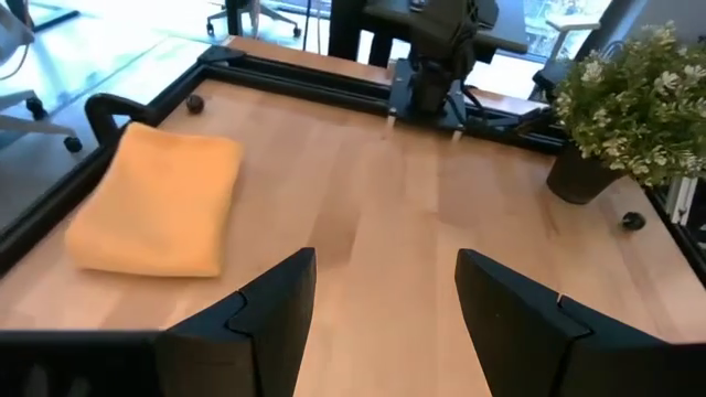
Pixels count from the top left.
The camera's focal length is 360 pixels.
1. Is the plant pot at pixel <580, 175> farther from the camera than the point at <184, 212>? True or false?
True
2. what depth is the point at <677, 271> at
0.438 m
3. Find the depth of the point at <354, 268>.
0.370 m
